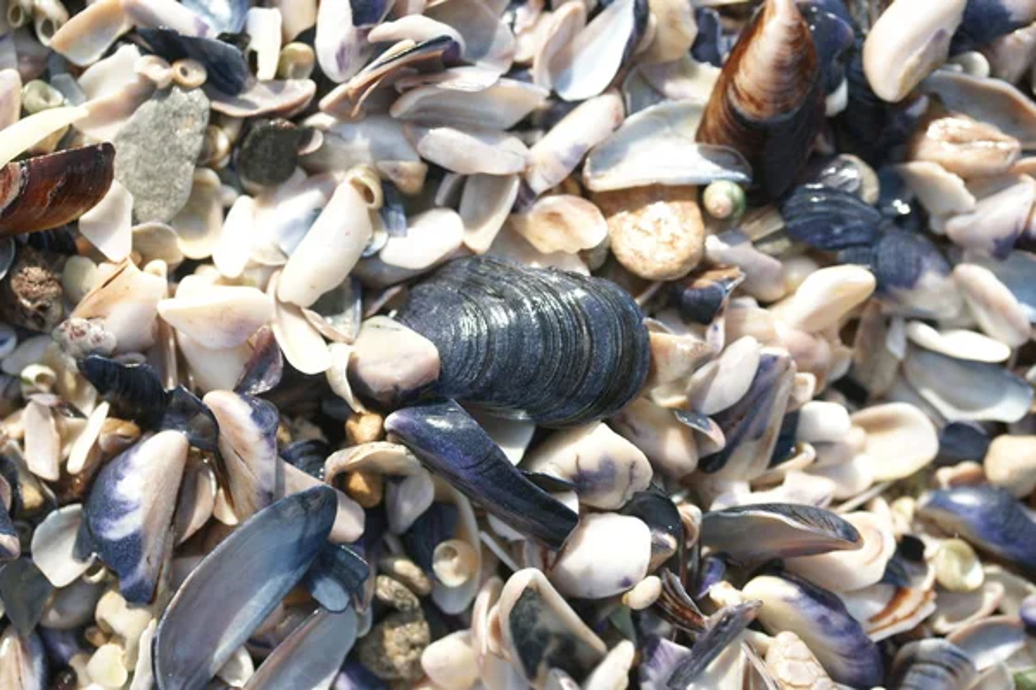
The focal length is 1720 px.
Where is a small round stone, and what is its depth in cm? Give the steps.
Pixel: (655, 230)
Opposite edges: (598, 194), (700, 259)
Span in the image = sqrt((700 - 598)**2 + (259 - 194)**2) = 121 px
Actual span ~ 1.9 cm
Depth = focal length * actual span / span in the image = 1720 * 1.9 / 121 = 27.0 cm
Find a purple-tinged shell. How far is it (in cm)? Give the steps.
Pixel: (480, 470)
Opposite edges: (401, 409), (567, 537)
Span in the image = sqrt((567 - 401)**2 + (537 - 409)**2) = 210 px
Actual span ~ 3.0 cm
Depth = focal length * actual span / span in the image = 1720 * 3.0 / 210 = 24.6 cm
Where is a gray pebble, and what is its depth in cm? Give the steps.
Pixel: (161, 152)
Opposite edges: (140, 221), (180, 88)
Span in the image = sqrt((180 - 140)**2 + (221 - 88)**2) = 139 px
Actual span ~ 2.1 cm
Depth = focal length * actual span / span in the image = 1720 * 2.1 / 139 = 26.0 cm
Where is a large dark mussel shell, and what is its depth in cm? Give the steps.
Pixel: (530, 340)
Opposite edges: (403, 306), (646, 370)
Span in the image = sqrt((646 - 403)**2 + (370 - 306)**2) = 251 px
Actual span ~ 3.7 cm
Depth = focal length * actual span / span in the image = 1720 * 3.7 / 251 = 25.4 cm
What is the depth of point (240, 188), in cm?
27.1
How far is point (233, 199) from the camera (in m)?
0.270
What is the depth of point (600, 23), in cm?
27.8
